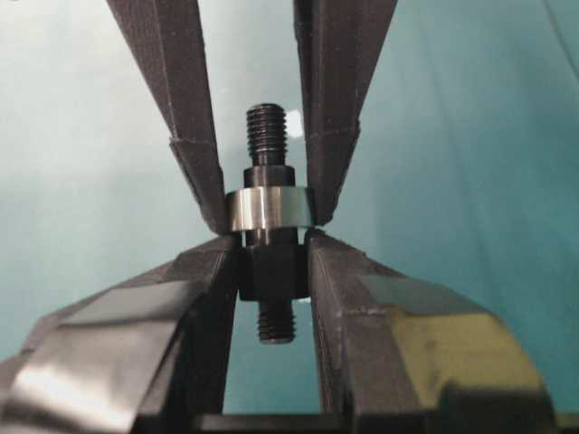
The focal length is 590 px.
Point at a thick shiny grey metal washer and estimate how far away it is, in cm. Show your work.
Pixel: (256, 207)
Edges: (228, 210), (311, 204)
Size in the image = sqrt((311 - 228)**2 + (210 - 204)**2) = 83 px
Real size ~ 2.2 cm
Depth = focal length * real size / size in the image = 590 * 2.2 / 83 = 15.6 cm
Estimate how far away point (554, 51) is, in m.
0.293
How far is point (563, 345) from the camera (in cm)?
22.2
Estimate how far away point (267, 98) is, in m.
0.300
